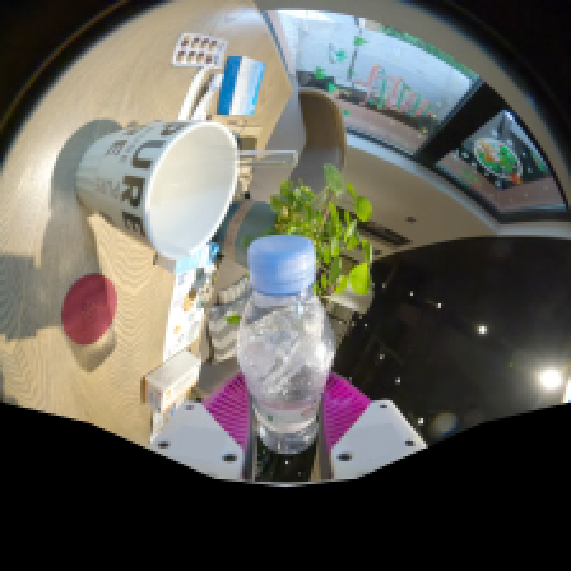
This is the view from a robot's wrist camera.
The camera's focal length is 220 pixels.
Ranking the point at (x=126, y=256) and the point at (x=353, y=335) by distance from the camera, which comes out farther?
point at (x=353, y=335)
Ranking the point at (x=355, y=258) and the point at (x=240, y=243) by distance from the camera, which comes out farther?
point at (x=355, y=258)
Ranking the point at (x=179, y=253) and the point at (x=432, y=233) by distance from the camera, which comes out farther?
point at (x=432, y=233)
